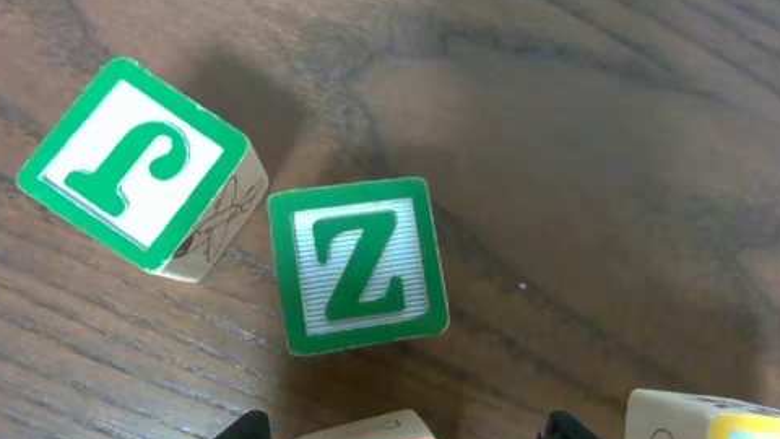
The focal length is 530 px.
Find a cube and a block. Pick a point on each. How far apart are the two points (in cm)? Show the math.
Cube: at (353, 230), depth ≈ 9.6 cm
Block: at (143, 168), depth ≈ 9.3 cm
Gap across the image ≈ 3.8 cm
Depth gap = 9.6 - 9.3 = 0.3 cm
Total distance = sqrt(gap across the image^2 + depth gap^2) = sqrt(3.8^2 + 0.3^2) = 3.8 cm
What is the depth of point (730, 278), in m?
0.14
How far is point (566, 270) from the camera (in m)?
0.13
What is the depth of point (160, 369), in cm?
11.8
